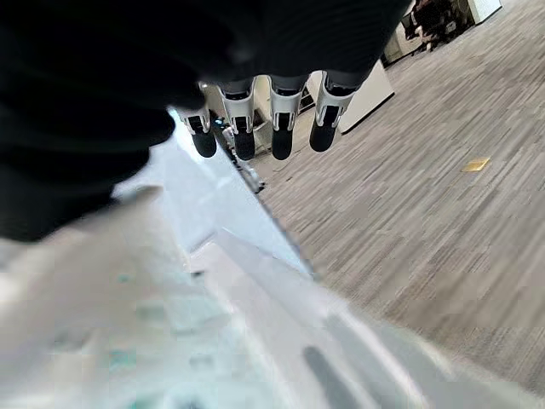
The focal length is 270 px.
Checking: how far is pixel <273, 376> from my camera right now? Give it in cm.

17.8

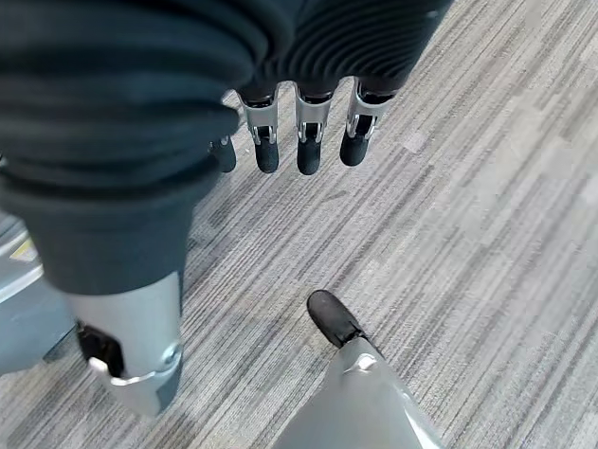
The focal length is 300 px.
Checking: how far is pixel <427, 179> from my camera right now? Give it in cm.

64.6

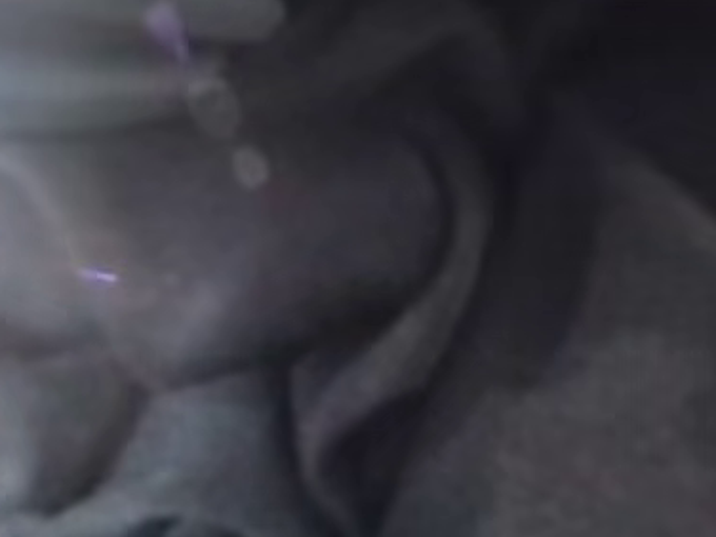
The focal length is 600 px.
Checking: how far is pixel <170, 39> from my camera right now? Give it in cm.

6.6

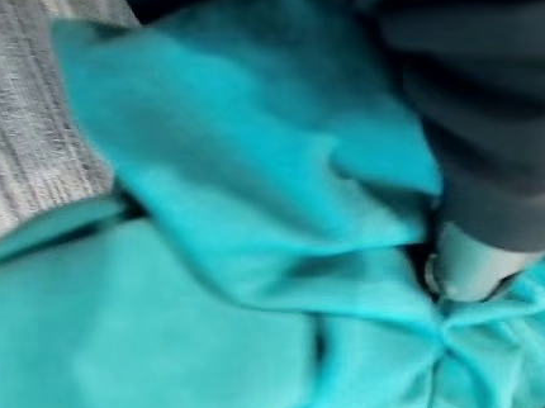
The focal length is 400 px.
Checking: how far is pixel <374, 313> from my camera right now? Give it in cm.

7.7

